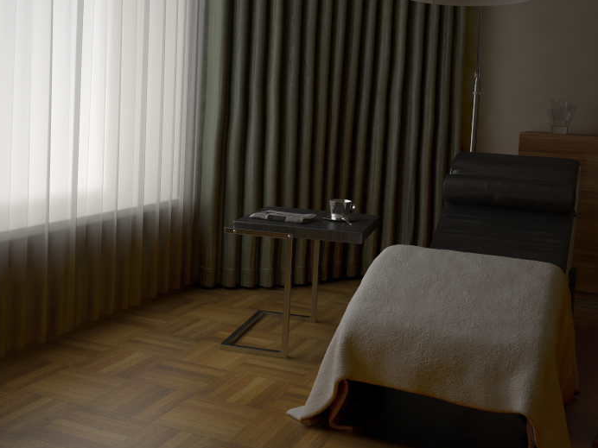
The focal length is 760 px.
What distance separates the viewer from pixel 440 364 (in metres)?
2.22

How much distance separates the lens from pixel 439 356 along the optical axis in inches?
87.5

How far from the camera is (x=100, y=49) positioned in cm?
306

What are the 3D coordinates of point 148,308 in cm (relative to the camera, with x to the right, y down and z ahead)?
(-71, 39, 361)

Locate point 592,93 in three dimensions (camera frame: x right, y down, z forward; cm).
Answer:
(167, -74, 432)

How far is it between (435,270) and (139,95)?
5.26 ft

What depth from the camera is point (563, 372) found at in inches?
98.1

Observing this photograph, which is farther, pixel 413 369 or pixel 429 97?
pixel 429 97

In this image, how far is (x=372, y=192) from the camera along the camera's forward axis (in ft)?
14.3

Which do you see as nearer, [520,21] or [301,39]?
[301,39]

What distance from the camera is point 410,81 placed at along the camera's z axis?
428 centimetres

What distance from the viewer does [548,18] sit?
436cm

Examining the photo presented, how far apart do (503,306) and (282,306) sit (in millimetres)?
1618

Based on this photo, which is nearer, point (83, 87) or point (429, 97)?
point (83, 87)

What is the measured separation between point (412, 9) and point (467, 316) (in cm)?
244

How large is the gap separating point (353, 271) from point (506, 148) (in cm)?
118

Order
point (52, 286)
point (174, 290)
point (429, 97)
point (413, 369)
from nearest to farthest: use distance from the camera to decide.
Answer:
1. point (413, 369)
2. point (52, 286)
3. point (174, 290)
4. point (429, 97)

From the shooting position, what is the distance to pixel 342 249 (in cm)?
434

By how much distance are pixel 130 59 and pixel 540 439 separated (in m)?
2.21

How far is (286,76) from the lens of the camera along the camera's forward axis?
396 centimetres

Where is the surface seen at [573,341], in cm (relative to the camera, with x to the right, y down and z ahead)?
(91, 39, 259)

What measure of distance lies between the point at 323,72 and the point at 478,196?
44.4 inches

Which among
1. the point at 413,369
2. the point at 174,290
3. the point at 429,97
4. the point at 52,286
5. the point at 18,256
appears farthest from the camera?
the point at 429,97
